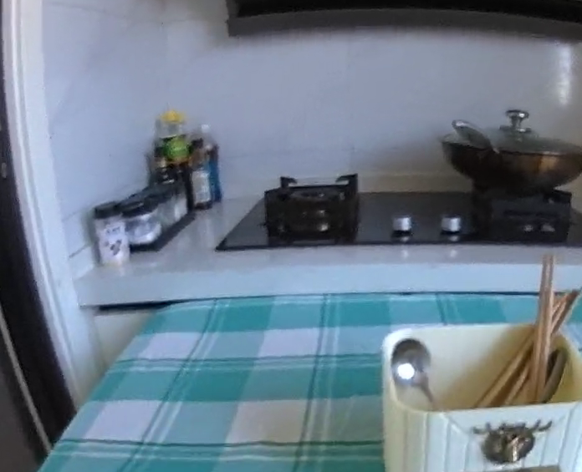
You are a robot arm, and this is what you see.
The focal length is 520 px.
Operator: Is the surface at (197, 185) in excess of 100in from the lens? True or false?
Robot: false
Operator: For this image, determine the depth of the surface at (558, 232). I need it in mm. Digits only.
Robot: 889
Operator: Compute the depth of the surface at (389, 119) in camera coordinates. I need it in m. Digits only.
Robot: 1.293
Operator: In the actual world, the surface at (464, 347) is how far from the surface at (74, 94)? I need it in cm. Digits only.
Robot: 82.2
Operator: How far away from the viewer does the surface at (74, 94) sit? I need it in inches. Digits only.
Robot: 35.2
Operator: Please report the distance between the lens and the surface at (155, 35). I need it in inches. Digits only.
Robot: 48.8
